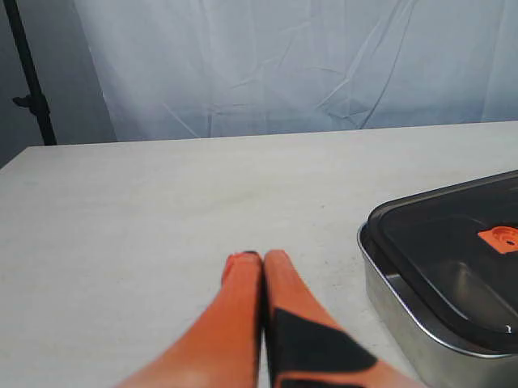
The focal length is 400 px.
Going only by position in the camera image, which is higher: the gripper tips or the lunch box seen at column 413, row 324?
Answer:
the gripper tips
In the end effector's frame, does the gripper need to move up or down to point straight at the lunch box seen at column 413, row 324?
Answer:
down
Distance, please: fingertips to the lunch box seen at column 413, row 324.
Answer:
approximately 0.189 meters
